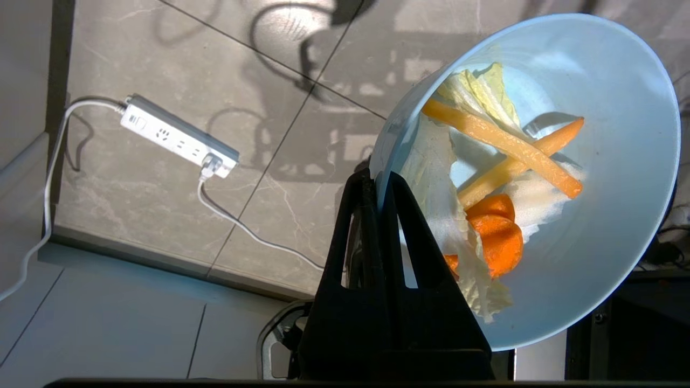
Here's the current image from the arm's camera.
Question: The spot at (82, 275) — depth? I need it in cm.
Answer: I'd say 79.2 centimeters.

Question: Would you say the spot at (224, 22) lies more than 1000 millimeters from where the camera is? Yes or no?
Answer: no

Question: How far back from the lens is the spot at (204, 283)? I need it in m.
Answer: Roughly 1.000 meters from the viewpoint.

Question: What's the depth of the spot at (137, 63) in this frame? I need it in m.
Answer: The depth is 0.588 meters.

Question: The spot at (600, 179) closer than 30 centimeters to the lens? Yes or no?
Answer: yes

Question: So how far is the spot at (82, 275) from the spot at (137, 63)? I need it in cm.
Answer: The distance is about 51.3 centimeters.

